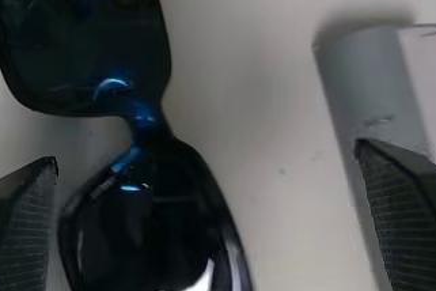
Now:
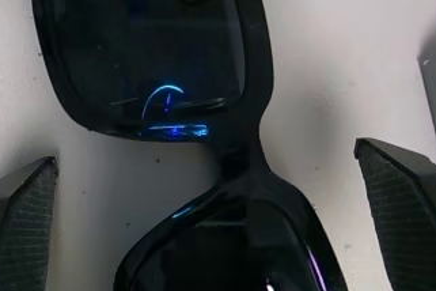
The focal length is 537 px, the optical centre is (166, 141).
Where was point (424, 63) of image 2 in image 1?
[316, 48]
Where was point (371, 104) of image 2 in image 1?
[271, 83]
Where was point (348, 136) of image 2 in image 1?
[252, 110]
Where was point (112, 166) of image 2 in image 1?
[56, 139]
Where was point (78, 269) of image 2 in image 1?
hidden
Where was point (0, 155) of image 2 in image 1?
out of view
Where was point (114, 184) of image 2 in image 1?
[59, 153]
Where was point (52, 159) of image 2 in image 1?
on the gripper
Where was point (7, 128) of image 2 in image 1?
out of view
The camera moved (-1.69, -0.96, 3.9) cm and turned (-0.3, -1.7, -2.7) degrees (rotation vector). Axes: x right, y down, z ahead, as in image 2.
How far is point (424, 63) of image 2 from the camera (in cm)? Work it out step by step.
In image 1: (316, 48)
Lens distortion: small
Corrected for the turn = (316, 48) rotated by (0.3, 1.7, 2.7) degrees = (338, 52)
Disparity in x = 338 − 424 = -86 px
Pixels from centre = 338 − 166 = 172 px
Depth = (focal length × move right − pixels from centre × move ahead) ÷ disparity = (537 × (-1.69) − 172 × 3.9) ÷ (-86) = (-907.53 − 670.8) ÷ (-86) = -1578.33 ÷ (-86) = 18.4 cm
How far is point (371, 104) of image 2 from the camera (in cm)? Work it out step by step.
In image 1: (271, 83)
Lens distortion: small
Corrected for the turn = (271, 83) rotated by (0.3, 1.7, 2.7) degrees = (290, 85)
Disparity in x = 290 − 371 = -81 px
Pixels from centre = 290 − 166 = 124 px
Depth = (focal length × move right − pixels from centre × move ahead) ÷ disparity = (537 × (-1.69) − 124 × 3.9) ÷ (-81) = (-907.53 − 483.6) ÷ (-81) = -1391.13 ÷ (-81) = 17.2 cm
